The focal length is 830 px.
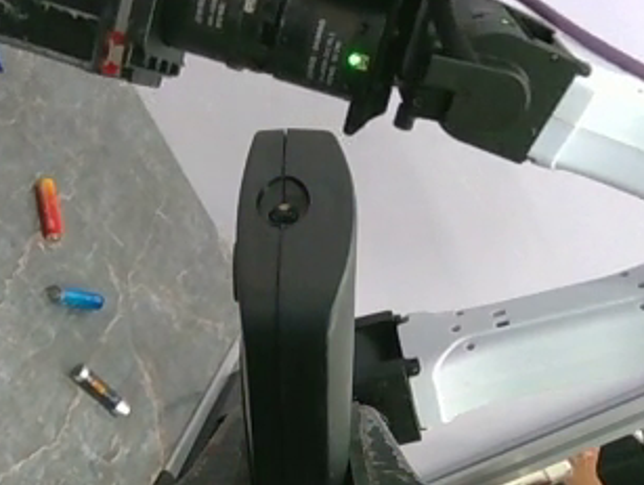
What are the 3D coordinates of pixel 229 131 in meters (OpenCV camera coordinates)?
(-0.089, -0.105, 0.803)

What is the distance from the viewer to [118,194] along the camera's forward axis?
0.63m

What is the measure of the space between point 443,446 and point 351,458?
0.81 m

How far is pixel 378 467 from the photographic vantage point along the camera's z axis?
11.0 centimetres

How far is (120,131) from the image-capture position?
0.69 meters

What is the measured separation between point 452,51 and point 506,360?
20.7 centimetres

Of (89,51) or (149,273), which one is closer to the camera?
(89,51)

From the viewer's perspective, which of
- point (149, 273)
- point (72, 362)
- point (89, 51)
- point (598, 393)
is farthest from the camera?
point (598, 393)

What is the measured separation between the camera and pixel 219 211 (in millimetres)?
821

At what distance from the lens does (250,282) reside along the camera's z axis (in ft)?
0.28

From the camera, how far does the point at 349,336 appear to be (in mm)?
94

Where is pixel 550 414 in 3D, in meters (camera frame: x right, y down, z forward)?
(0.245, 0.185, 0.871)

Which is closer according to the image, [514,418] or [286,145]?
[286,145]

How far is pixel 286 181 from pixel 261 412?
0.03 metres

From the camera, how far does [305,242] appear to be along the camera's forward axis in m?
0.09

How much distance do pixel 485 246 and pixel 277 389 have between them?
76.6 centimetres

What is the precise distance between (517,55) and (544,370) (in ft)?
0.69

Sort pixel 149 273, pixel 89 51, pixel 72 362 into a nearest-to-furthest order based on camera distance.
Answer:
pixel 89 51 → pixel 72 362 → pixel 149 273

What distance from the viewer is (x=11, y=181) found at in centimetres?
49.7

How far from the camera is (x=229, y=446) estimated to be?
118 millimetres

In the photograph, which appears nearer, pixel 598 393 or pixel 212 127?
pixel 212 127

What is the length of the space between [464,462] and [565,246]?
26.3cm

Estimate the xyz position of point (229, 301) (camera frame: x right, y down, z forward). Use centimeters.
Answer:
(-8.3, 5.4, 74.1)
